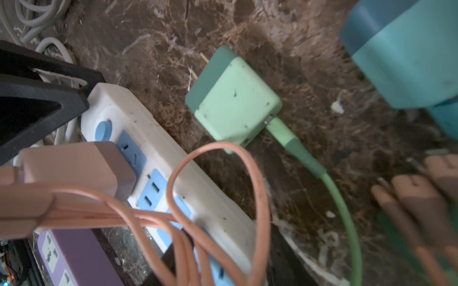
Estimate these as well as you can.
[request] If I drag the blue plug @ (406, 54) straight toward the strip @ (153, 131), which way does it move in the image, left or right?
A: left
B: right
[reply] A
[request] Turn the photo upside down with a half-turn. Is the strip @ (153, 131) then to the right or left of the green plug @ (235, 104)?
A: left
B: right
[reply] B
[request] A horizontal scan of the image sees the green plug @ (235, 104) before the blue plug @ (406, 54). At which edge, left or right, does the scan finish?
A: right
B: left
[reply] A
[request] Suppose a person claims the strip @ (153, 131) is closer to the lens than the blue plug @ (406, 54). Is that person right or wrong?
A: wrong
B: right
[reply] A
